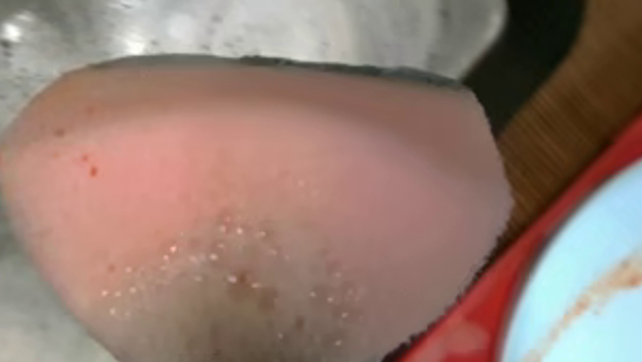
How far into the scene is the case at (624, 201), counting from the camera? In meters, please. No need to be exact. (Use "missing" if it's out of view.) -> missing
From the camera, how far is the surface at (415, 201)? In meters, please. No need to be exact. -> 0.08
